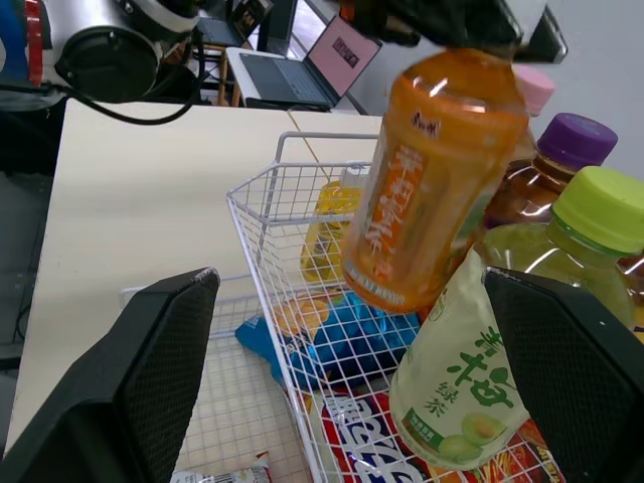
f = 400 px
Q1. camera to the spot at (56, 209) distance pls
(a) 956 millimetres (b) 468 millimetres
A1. b

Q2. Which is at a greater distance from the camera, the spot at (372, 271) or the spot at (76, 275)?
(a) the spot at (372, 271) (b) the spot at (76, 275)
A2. b

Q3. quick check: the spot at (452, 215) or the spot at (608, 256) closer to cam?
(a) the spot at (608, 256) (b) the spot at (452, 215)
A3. a

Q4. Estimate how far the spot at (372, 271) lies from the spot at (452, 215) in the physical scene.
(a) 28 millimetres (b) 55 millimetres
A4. b

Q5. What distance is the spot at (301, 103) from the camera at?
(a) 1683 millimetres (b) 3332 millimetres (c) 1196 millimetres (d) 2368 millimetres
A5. c

